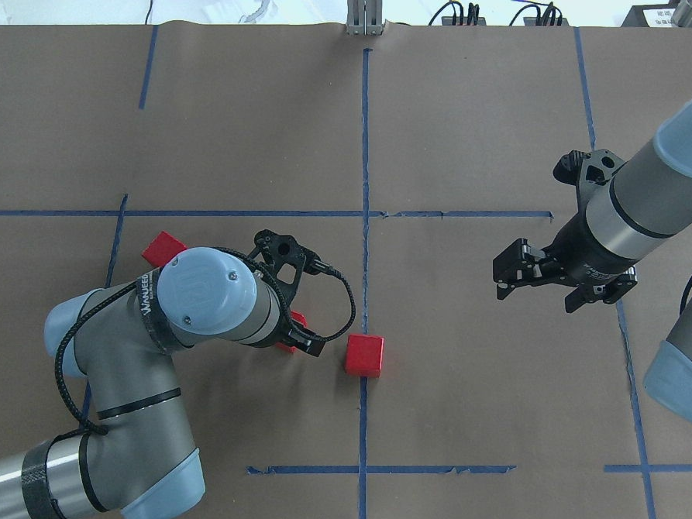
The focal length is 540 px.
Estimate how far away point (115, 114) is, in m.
0.966
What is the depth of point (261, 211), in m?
0.900
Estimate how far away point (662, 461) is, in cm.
76.3
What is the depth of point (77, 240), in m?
0.877
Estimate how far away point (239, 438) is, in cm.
76.9
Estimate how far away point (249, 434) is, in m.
0.769
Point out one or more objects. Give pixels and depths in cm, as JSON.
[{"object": "aluminium frame post", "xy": [363, 17], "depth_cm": 99.3}]
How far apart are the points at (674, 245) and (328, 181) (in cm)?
58.1
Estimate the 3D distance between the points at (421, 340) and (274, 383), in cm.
22.7
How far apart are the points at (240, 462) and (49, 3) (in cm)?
110.9
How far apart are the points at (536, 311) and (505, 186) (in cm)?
22.5
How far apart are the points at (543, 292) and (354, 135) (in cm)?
41.7
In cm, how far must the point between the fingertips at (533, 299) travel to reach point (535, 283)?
7.4
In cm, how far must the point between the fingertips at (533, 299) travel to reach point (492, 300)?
17.5
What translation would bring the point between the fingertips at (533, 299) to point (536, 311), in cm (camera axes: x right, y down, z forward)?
5.3, 2.6, 16.6
